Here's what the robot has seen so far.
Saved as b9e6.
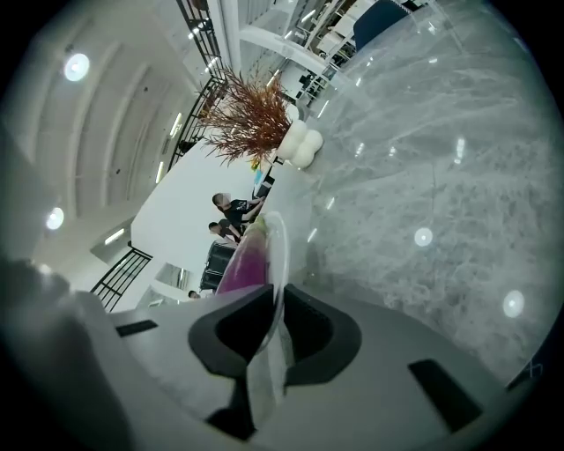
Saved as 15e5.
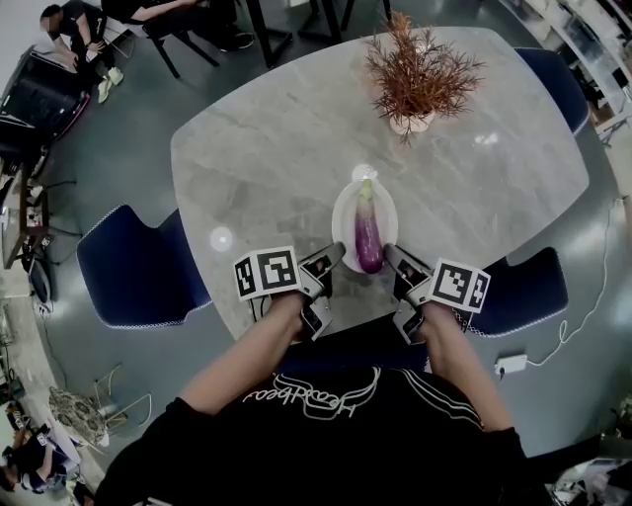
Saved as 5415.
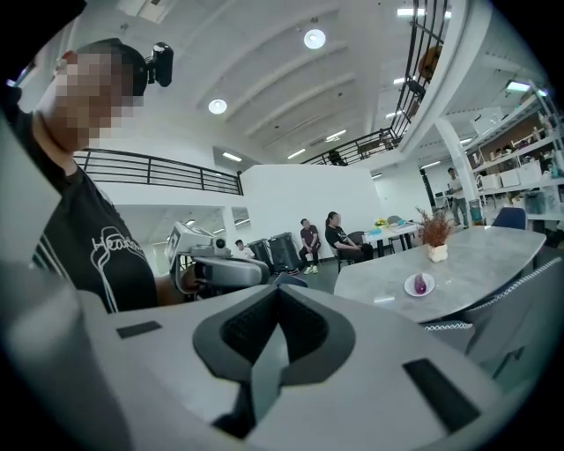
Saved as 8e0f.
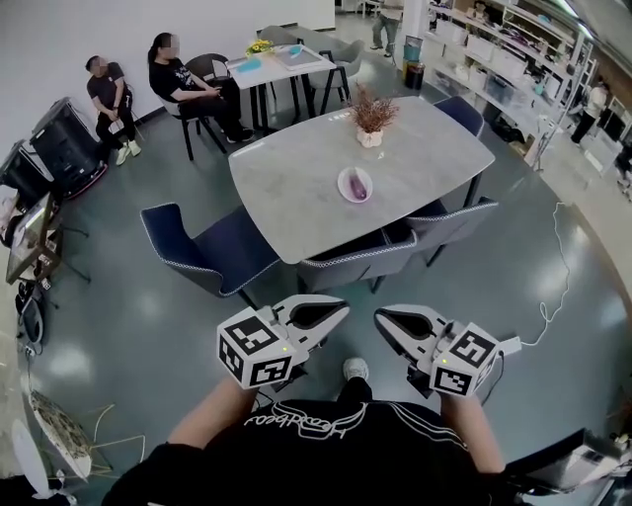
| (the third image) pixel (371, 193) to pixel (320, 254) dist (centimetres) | 198 |
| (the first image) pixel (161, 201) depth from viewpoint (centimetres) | 263 |
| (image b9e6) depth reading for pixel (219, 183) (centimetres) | 272 |
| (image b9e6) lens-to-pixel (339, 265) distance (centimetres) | 12 |
